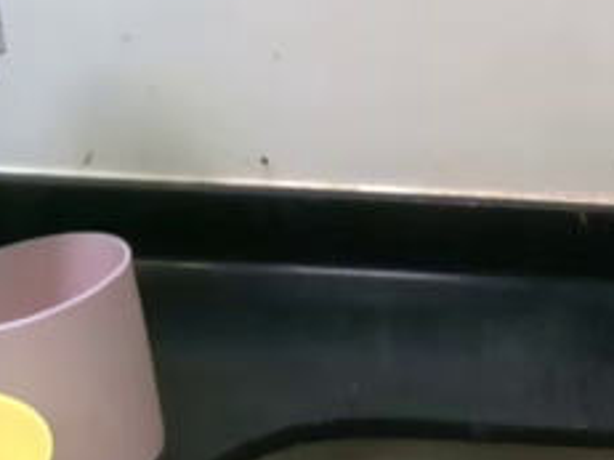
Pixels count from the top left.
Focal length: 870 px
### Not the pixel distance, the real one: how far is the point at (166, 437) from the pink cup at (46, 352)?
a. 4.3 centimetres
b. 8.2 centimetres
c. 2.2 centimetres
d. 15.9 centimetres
b. 8.2 centimetres

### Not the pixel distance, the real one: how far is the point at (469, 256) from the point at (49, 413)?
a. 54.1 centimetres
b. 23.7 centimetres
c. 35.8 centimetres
b. 23.7 centimetres

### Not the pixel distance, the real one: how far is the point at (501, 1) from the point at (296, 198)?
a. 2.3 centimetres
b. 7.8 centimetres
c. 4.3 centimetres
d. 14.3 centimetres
d. 14.3 centimetres

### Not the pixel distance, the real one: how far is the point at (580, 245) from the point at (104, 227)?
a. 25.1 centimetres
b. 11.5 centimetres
a. 25.1 centimetres

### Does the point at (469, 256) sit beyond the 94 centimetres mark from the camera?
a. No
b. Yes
a. No

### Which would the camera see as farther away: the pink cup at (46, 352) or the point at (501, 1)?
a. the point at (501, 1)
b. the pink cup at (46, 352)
a. the point at (501, 1)

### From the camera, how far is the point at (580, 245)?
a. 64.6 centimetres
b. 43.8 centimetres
b. 43.8 centimetres

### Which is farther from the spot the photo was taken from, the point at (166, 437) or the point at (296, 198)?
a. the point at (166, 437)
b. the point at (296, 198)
b. the point at (296, 198)

